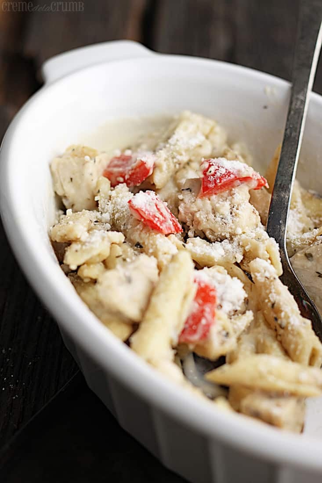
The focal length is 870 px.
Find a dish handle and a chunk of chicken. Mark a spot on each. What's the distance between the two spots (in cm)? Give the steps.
Dish handle: pixel (91, 57), depth ≈ 37.4 cm
Chunk of chicken: pixel (77, 176), depth ≈ 33.3 cm
Difference across the image ≈ 5.4 cm
Depth difference = 37.4 - 33.3 = 4.1 cm
Straight-line distance = √(difference across the image² + depth difference²) = √(5.4² + 4.1²) = 6.8 cm
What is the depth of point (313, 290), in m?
0.321
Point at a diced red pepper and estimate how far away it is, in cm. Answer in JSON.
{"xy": [200, 314], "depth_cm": 27.8}
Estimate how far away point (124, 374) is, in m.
0.246
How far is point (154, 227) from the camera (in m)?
0.305
